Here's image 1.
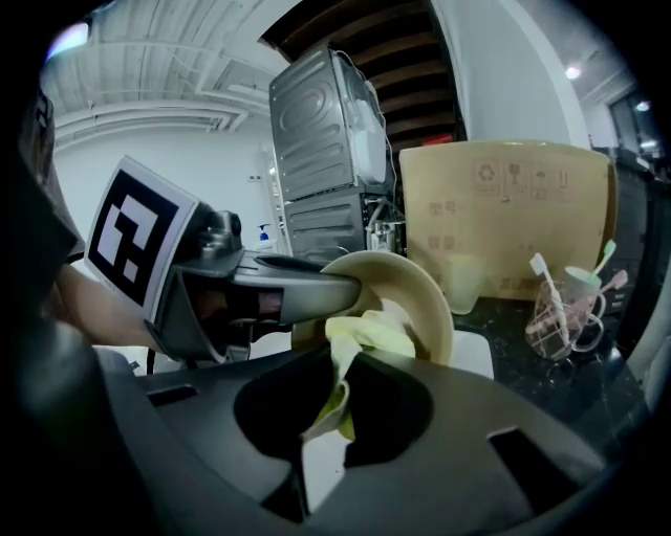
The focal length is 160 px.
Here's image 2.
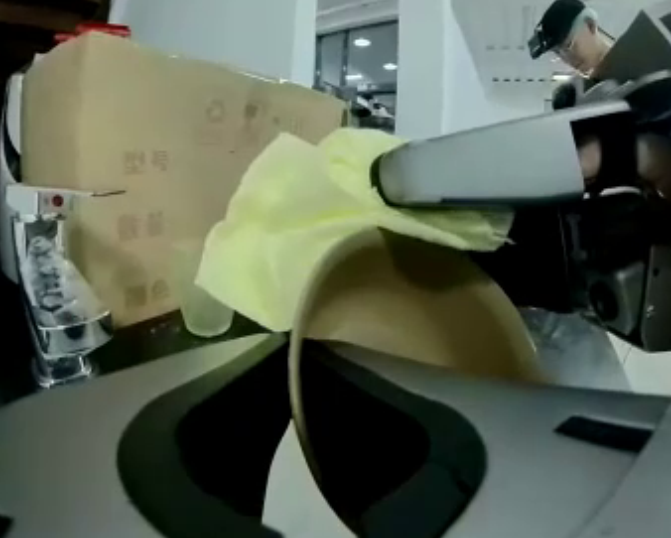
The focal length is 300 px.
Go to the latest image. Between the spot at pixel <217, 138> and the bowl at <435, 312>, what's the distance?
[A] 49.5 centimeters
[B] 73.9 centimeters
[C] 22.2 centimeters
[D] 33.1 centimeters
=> [D]
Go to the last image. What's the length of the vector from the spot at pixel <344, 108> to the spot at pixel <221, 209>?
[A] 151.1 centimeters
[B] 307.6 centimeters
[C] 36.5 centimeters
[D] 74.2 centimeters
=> [C]
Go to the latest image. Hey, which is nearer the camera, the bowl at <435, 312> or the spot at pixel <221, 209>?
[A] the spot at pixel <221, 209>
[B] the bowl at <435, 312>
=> [B]
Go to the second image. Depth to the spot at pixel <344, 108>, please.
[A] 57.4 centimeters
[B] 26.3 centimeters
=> [A]
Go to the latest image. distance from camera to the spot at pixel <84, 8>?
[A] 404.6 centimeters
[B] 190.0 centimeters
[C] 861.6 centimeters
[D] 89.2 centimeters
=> [D]
